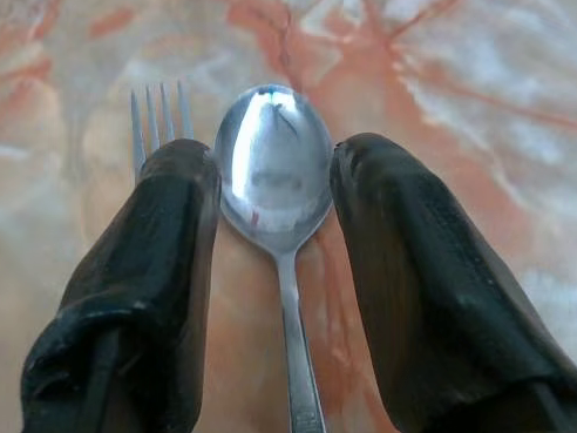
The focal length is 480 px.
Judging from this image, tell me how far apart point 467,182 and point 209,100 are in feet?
0.340

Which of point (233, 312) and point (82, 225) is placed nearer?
point (233, 312)

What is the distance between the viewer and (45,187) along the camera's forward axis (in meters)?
0.177

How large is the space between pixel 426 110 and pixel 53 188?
141mm

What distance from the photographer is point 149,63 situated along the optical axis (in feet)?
0.702

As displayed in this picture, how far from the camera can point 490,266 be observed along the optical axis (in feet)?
0.221

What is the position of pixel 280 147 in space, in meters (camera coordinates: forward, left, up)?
(0.159, 0.003, 0.023)

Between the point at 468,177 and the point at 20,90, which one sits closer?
the point at 468,177

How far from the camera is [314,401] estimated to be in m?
0.116

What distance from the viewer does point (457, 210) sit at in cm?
7.4

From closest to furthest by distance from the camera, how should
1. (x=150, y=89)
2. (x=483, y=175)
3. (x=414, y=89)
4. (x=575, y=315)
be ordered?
(x=575, y=315)
(x=483, y=175)
(x=414, y=89)
(x=150, y=89)

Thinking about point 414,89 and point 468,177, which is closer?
point 468,177

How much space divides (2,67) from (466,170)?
22.2 centimetres

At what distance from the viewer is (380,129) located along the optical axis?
170 millimetres

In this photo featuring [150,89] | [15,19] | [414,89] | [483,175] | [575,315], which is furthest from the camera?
[15,19]

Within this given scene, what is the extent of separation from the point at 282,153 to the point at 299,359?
0.224ft

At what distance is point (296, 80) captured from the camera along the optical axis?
0.632 ft

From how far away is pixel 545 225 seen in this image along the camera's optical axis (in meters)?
0.139

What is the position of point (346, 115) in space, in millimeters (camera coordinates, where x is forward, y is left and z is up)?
(176, -21, 37)

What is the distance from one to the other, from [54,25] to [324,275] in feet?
0.693

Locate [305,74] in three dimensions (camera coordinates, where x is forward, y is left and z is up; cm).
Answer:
(19.5, -0.7, 5.8)

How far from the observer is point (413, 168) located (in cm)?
8.7

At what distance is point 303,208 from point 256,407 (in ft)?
0.204
